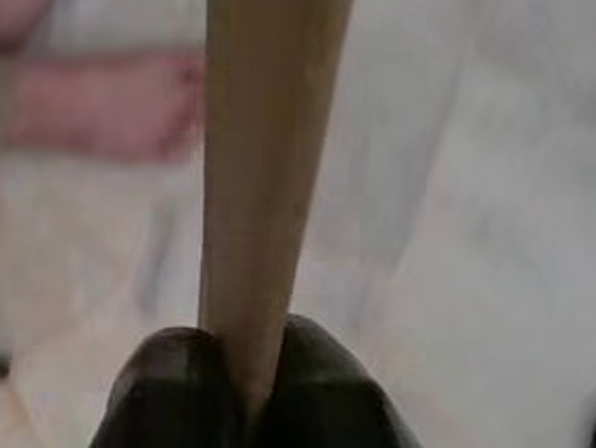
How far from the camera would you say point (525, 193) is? 63.3 cm
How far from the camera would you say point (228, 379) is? 7.9 cm
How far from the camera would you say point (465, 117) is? 64.9 cm
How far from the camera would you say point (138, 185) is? 71.7 cm
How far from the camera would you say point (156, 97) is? 69.8 cm
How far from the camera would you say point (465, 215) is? 64.0 cm
